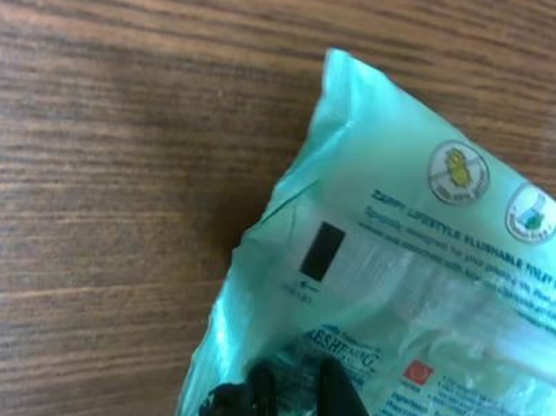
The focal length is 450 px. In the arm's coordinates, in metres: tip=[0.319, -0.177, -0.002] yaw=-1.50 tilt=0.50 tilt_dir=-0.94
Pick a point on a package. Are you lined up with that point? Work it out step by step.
Package: at (492, 309)
Going straight down, the gripper lands at: (294, 387)
Gap right in the image ≈ 0.038 m
Gap up in the image ≈ 0.016 m
Image right, in the arm's axes = (cos(yaw), sin(yaw)) = (cos(-1.50), sin(-1.50)) = (0.071, -0.997)
Image up, in the arm's axes = (-sin(yaw), cos(yaw)) = (0.997, 0.071)
Move = gap right × image right + gap up × image up = 0.038 × (0.071, -0.997) + 0.016 × (0.997, 0.071) = (0.019, -0.037) m
New position = tip + move = (0.319, -0.177) + (0.019, -0.037) = (0.338, -0.214) m
Length of the move = √(0.019² + (-0.037)²) = 0.042 m
Lined up (within 0.02 m)? 0.042 ≥ 0.02, so no
